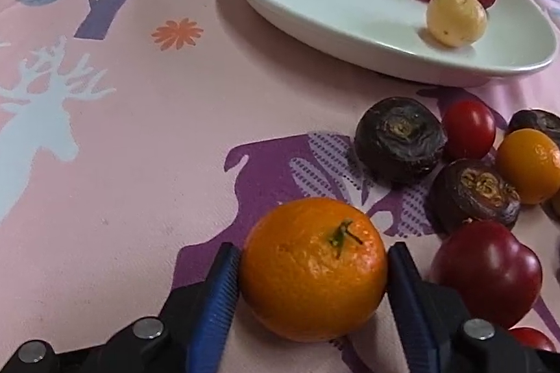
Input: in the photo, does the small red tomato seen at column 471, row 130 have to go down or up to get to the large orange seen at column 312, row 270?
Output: down
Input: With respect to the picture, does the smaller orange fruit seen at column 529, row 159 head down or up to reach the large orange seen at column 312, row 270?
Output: down
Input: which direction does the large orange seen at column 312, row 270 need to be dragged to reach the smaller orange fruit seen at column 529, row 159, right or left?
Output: right
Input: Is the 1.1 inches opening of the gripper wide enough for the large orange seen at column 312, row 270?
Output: No
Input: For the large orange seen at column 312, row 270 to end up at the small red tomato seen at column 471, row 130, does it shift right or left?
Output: right
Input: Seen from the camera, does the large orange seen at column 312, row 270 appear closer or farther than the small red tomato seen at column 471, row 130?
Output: closer
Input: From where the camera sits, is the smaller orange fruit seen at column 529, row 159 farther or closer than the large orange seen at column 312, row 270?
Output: farther
